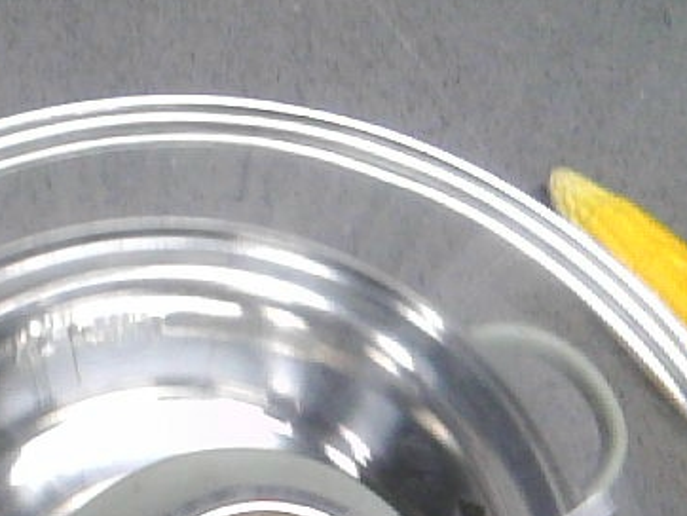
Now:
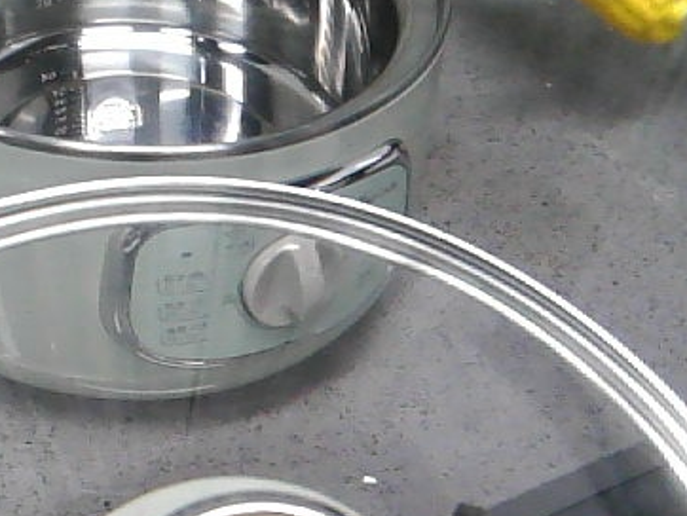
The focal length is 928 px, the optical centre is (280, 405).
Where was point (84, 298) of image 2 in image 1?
out of view
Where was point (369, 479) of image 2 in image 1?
out of view
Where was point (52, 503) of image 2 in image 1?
out of view
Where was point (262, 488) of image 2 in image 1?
moved
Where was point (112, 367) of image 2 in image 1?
out of view
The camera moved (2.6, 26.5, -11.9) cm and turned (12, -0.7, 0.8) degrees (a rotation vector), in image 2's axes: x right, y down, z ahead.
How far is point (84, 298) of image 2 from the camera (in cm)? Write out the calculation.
Same point in image 1: out of view, so can't triangulate
Depth ≈ 31.7 cm
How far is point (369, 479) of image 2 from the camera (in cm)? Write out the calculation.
Same point in image 1: out of view, so can't triangulate
Depth ≈ 37.7 cm
